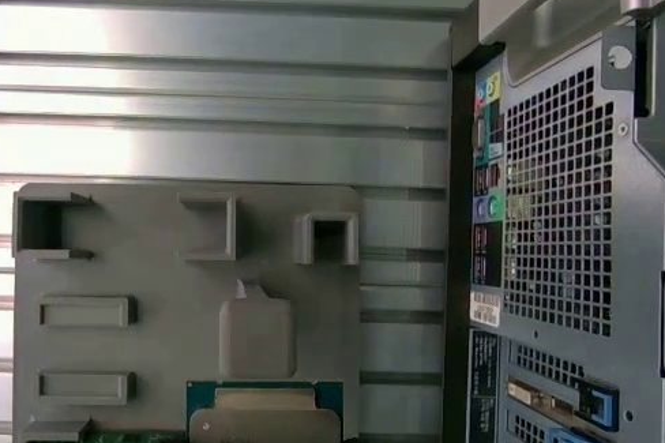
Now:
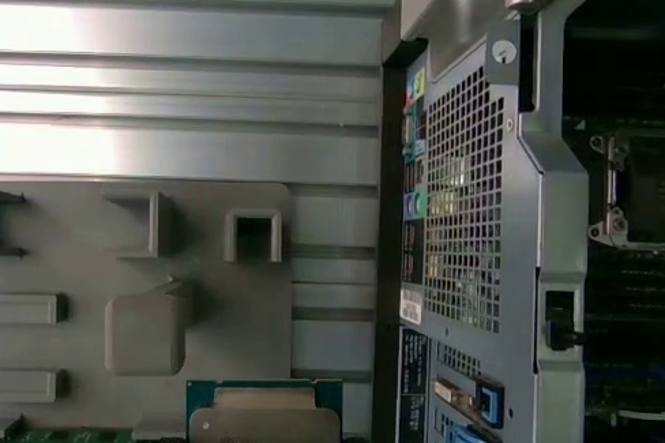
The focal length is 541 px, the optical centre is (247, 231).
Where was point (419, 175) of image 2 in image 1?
[493, 178]
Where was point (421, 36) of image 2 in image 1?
[501, 40]
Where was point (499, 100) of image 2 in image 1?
[607, 105]
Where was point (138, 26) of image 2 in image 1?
[200, 29]
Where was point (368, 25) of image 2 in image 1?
[434, 28]
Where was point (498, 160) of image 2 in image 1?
[606, 164]
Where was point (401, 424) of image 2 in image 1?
[472, 426]
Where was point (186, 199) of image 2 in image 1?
[258, 202]
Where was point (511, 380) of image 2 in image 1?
[628, 384]
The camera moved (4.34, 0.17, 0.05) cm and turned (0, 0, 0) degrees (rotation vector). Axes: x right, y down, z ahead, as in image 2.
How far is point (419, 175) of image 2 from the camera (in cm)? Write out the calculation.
In image 1: (493, 178)
Lens distortion: small
Without the rotation = (493, 178) rotated by (0, 0, 0) degrees = (493, 178)
Shift in x = 493 − 419 = 74 px
Pixels from centre = 493 − 247 = 246 px
Depth = (focal length × move right − pixels from centre × move ahead) ÷ shift = (541 × 4.34 − 246 × 0.05) ÷ 74 = (2347.94 − 12.3) ÷ 74 = 2335.64 ÷ 74 = 31.6 cm
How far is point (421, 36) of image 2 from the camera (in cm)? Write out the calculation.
In image 1: (501, 40)
Lens distortion: small
Without the rotation = (501, 40) rotated by (0, 0, 0) degrees = (501, 40)
Shift in x = 501 − 421 = 80 px
Pixels from centre = 501 − 247 = 254 px
Depth = (focal length × move right − pixels from centre × move ahead) ÷ shift = (541 × 4.34 − 254 × 0.05) ÷ 80 = (2347.94 − 12.7) ÷ 80 = 2335.24 ÷ 80 = 29.2 cm
